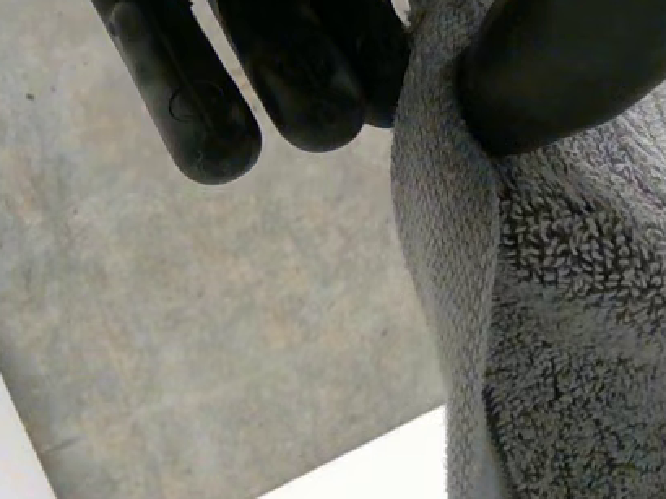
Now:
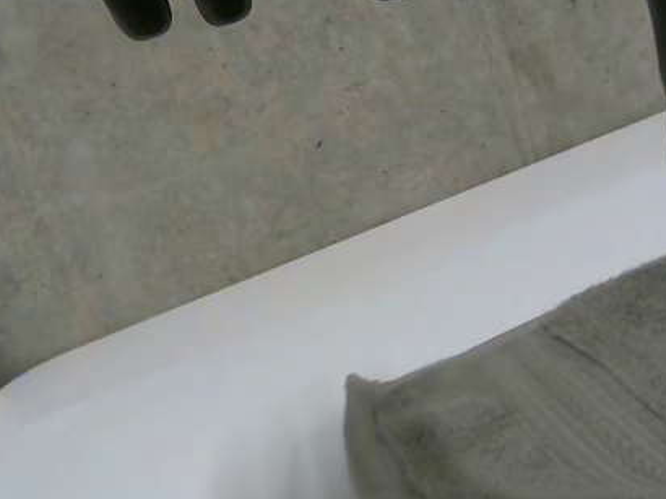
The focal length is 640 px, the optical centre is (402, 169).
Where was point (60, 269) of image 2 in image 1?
[153, 467]
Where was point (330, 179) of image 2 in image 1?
[395, 364]
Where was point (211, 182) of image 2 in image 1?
[288, 376]
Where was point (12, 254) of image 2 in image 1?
[110, 456]
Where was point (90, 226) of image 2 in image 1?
[180, 425]
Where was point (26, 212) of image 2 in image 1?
[123, 415]
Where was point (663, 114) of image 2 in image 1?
out of view
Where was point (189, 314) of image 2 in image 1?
out of view
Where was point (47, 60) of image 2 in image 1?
[143, 277]
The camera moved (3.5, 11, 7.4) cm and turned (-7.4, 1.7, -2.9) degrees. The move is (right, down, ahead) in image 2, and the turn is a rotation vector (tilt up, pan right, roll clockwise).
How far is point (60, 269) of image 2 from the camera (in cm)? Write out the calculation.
In image 1: (153, 467)
Lens distortion: small
Corrected for the turn = (153, 467) rotated by (7.4, -1.7, 2.9) degrees = (131, 362)
Disparity in y = 362 − 269 = 93 px
Pixels from centre = 362 − 169 = 193 px
Depth = (focal length × move down − pixels from centre × move ahead) / disparity = (640 × 11 − 193 × 7.4) / 93 = (7040 − 1428.2) / 93 = 5611.8 / 93 = 60.3 cm
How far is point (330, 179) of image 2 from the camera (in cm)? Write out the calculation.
In image 1: (395, 364)
Lens distortion: small
Corrected for the turn = (395, 364) rotated by (7.4, -1.7, 2.9) degrees = (369, 276)
Disparity in y = 276 − 179 = 97 px
Pixels from centre = 276 − 169 = 107 px
Depth = (focal length × move down − pixels from centre × move ahead) / disparity = (640 × 11 − 107 × 7.4) / 97 = (7040 − 791.8) / 97 = 6248.2 / 97 = 64.4 cm
